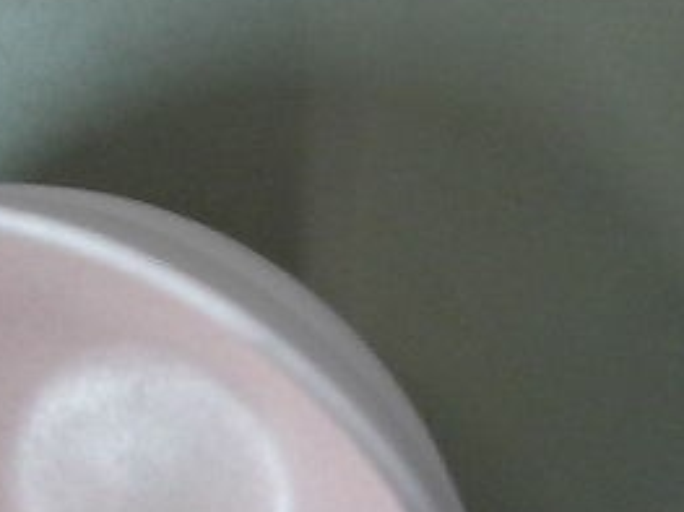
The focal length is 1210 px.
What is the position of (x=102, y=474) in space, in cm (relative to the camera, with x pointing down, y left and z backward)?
(3.3, 3.6, -18.3)

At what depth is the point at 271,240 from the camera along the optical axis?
17.6 cm

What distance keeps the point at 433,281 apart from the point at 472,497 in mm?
35

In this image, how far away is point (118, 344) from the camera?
0.175m

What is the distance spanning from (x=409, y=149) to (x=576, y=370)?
4.0cm

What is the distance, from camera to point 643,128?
16.3 cm

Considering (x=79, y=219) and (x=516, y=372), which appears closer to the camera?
(x=79, y=219)

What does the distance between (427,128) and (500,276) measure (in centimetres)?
2.4

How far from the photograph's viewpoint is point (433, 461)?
0.144 meters

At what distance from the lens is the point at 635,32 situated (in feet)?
0.524

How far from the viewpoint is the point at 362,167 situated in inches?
6.74

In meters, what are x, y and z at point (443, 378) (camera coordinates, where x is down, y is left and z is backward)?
(0.018, -0.015, -0.179)

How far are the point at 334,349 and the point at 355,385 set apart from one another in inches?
0.40

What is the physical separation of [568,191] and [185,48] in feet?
0.188

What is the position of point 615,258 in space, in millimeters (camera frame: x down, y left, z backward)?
(0, -38, -169)

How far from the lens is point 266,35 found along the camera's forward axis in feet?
0.549

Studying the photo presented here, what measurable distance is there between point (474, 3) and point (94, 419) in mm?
82

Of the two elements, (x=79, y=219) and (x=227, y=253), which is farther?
(x=227, y=253)

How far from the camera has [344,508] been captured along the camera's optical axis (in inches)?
6.92

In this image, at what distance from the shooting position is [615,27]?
160mm
